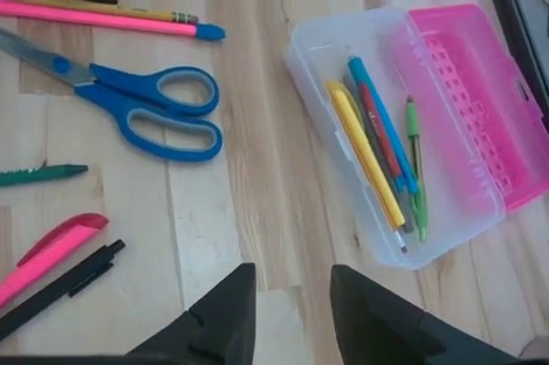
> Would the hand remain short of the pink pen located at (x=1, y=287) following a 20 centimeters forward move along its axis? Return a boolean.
False
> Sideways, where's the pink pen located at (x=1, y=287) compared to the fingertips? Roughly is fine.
Left by 15 centimeters
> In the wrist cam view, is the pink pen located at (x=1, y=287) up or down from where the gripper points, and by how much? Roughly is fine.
Down by 6 centimeters
